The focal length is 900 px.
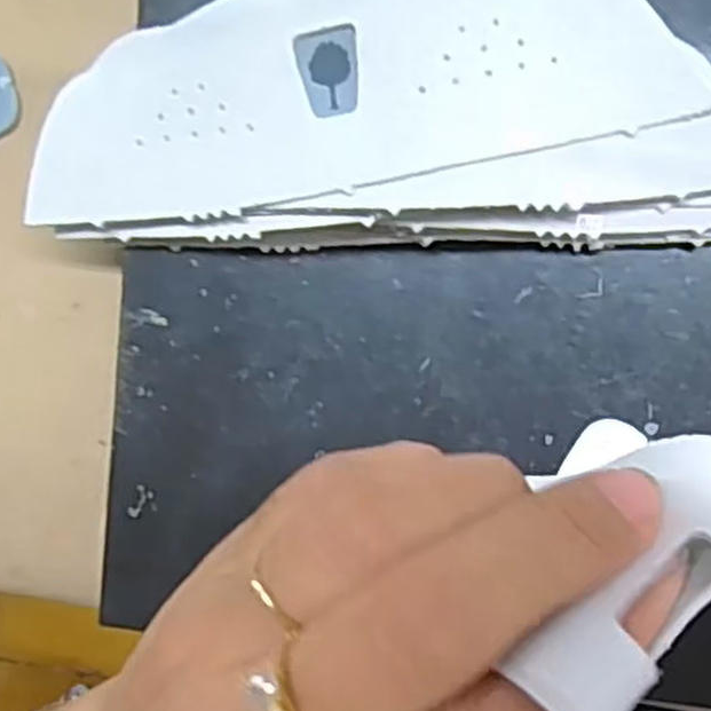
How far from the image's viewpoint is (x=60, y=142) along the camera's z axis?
0.282 meters

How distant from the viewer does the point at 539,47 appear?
24.3cm

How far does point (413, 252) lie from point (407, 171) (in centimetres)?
4.1

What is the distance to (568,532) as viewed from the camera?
0.128 m

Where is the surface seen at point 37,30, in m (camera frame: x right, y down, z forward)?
(-0.106, -0.109, 0.327)

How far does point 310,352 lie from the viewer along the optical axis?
29.1 cm

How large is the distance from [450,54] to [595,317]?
0.293 ft

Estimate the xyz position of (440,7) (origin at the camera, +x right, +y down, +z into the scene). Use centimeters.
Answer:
(2.3, -9.0, 24.1)

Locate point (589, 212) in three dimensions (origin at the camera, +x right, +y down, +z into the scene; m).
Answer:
(0.067, -0.040, 0.253)

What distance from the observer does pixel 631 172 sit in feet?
0.809

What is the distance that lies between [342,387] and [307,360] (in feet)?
0.047

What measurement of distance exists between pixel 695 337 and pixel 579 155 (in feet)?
0.225

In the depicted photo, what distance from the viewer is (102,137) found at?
27.6 cm

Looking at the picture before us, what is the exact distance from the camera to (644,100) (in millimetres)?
244

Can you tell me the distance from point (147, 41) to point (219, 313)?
8.1 cm

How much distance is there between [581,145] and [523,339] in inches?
2.46

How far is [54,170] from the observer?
0.284m

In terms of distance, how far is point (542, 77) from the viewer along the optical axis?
0.243 metres
